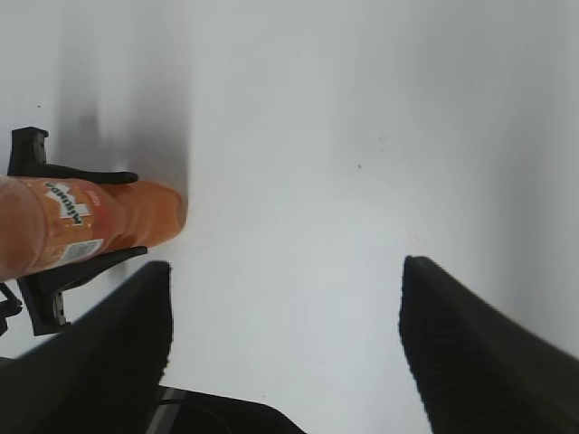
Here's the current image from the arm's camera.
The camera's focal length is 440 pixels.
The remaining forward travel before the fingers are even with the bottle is 13.3 centimetres.
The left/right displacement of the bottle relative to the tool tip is 13.0 centimetres left.
